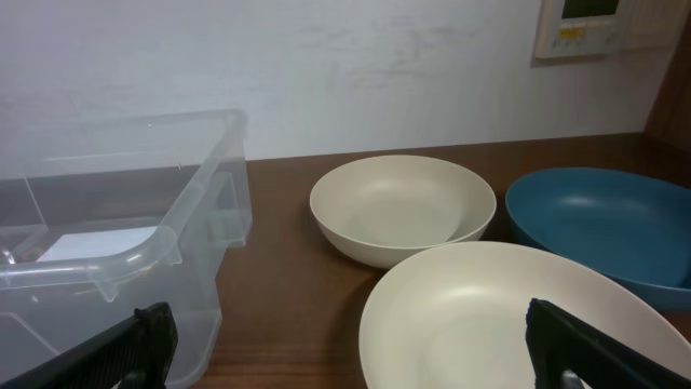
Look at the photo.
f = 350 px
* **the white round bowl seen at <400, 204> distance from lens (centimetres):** 46
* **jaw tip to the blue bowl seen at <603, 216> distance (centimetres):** 43
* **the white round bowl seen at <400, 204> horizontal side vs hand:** right
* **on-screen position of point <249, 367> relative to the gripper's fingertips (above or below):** below
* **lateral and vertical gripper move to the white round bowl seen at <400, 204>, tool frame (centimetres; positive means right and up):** (7, -13)
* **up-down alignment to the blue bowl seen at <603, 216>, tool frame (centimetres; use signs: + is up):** -12
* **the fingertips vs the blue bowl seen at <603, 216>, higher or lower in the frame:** lower
